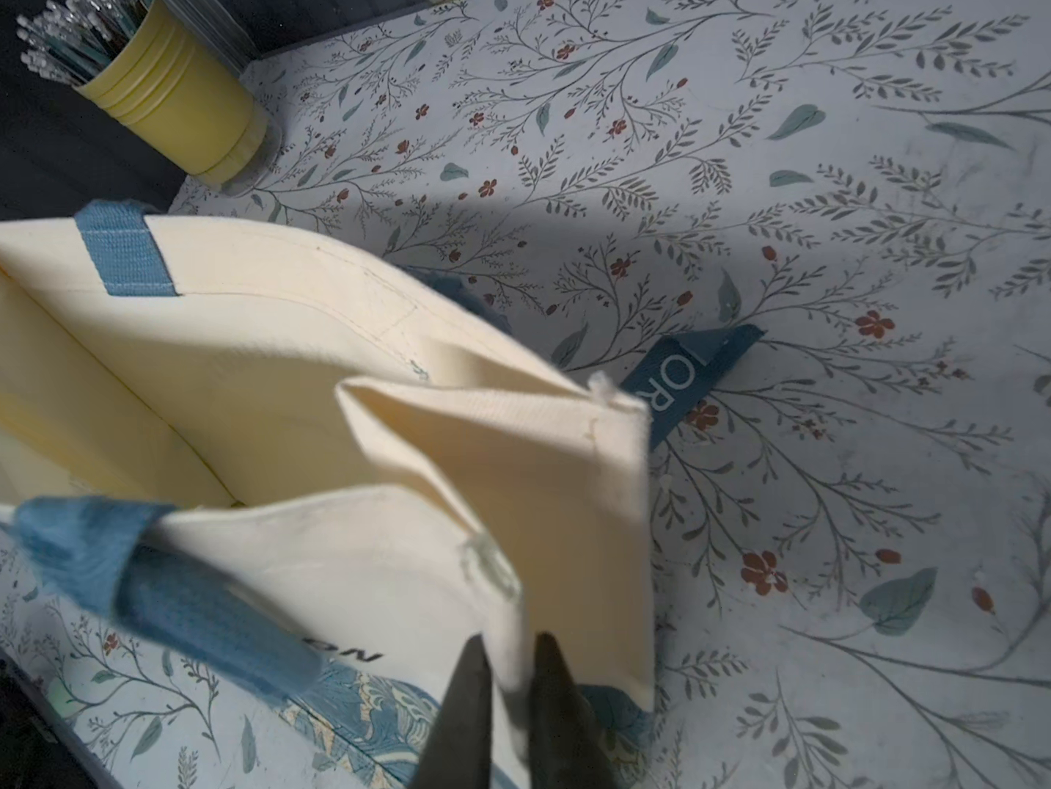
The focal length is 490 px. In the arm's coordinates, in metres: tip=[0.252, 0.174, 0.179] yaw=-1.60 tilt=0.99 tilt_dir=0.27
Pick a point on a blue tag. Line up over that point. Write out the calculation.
Blue tag: at (690, 361)
Where the gripper would land: (517, 661)
Offset right in the image ≈ 0.032 m
Offset up in the image ≈ 0.134 m
Image right, in the arm's axes = (cos(yaw), sin(yaw)) = (cos(-1.60), sin(-1.60)) = (-0.029, -1.000)
Image up, in the arm's axes = (-sin(yaw), cos(yaw)) = (1.000, -0.029)
Move = offset right * image right + offset up * image up = 0.032 * (-0.029, -1.000) + 0.134 * (1.000, -0.029) = (0.133, -0.036) m
Goal = tip + move = (0.252, 0.174) + (0.133, -0.036) = (0.385, 0.138) m
Length of the move = sqrt(0.133^2 + (-0.036)^2) = 0.138 m
Lined up before moving (within 0.02 m)? 0.138 >= 0.02, so no
